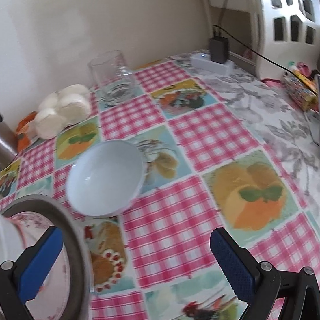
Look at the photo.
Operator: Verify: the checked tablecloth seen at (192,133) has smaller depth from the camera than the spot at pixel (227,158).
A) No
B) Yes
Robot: A)
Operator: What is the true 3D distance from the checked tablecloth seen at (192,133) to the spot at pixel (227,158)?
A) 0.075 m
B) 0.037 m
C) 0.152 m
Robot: A)
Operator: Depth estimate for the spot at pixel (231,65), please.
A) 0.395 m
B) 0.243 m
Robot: A)
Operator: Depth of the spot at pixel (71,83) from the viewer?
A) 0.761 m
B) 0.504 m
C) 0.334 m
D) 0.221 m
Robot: B)
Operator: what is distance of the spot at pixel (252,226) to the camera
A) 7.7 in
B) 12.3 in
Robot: A)
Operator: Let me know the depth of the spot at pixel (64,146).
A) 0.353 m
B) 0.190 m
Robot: A)
